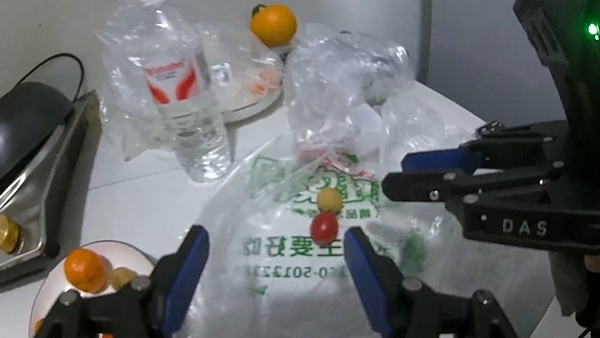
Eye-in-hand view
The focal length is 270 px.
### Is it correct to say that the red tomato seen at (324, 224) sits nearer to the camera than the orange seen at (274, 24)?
yes

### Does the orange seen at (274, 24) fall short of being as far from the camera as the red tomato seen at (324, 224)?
no

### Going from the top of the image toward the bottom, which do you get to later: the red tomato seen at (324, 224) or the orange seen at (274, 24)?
the red tomato

